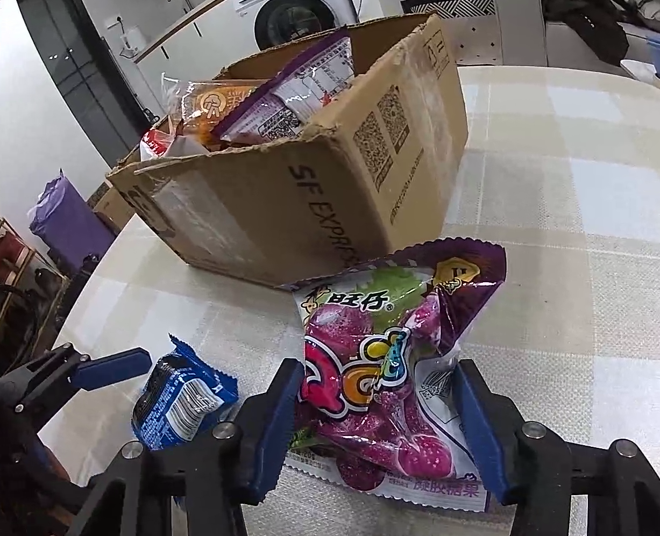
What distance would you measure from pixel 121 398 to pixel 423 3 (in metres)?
2.878

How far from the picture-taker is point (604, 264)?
13.6cm

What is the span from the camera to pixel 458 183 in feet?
0.716

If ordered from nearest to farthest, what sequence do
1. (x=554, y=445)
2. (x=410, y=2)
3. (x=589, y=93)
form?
(x=554, y=445), (x=589, y=93), (x=410, y=2)

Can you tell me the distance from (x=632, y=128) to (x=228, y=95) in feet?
1.160

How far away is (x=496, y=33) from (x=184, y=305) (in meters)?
2.767

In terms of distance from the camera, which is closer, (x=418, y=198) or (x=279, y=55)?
(x=418, y=198)

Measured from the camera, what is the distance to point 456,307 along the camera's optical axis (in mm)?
107

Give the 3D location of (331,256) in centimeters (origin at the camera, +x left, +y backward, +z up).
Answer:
(-0.1, -14.4, 0.5)

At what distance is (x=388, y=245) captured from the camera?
0.126 meters

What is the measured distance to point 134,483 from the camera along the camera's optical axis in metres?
0.055

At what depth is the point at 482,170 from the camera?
8.63 inches

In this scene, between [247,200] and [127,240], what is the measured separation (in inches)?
14.02

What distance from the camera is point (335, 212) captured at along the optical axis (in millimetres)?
116

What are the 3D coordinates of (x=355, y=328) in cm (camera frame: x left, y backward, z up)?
(-0.9, -11.4, -2.1)

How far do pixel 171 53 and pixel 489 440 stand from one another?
3.241 meters

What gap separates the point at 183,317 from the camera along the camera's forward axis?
23.7 cm

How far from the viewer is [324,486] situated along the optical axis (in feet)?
0.413

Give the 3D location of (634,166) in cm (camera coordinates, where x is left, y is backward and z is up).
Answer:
(-23.3, -16.6, 8.6)

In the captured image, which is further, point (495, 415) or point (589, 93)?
point (589, 93)

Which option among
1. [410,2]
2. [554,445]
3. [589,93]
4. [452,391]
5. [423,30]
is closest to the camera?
[554,445]

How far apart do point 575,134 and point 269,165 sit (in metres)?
0.266

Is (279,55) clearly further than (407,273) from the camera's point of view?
Yes
